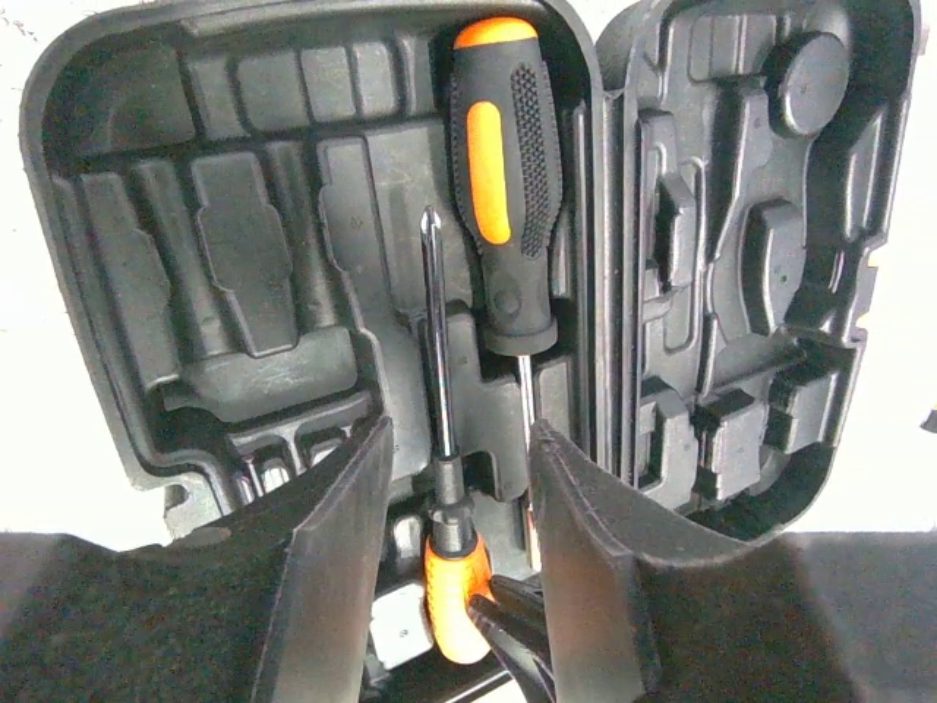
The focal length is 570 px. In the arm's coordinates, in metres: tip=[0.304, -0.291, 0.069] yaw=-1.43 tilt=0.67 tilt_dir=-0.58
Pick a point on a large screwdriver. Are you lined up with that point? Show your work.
Large screwdriver: pixel (502, 191)
Where the gripper would land if lowered vertically: (410, 383)
Error right in the picture: about 0.027 m
Error up in the picture: about 0.057 m
Picture right, in the arm's axes = (cos(yaw), sin(yaw)) = (cos(-1.43), sin(-1.43)) = (0.140, -0.990)
Picture up, in the arm's axes = (-sin(yaw), cos(yaw)) = (0.990, 0.140)
Move = error right * picture right + error up * picture up = 0.027 * (0.140, -0.990) + 0.057 * (0.990, 0.140) = (0.060, -0.019) m
Goal = tip + move = (0.304, -0.291) + (0.060, -0.019) = (0.364, -0.310) m
Distance to move = sqrt(0.060^2 + (-0.019)^2) = 0.063 m
Lined up (within 0.02 m)? 0.063 >= 0.02, so no
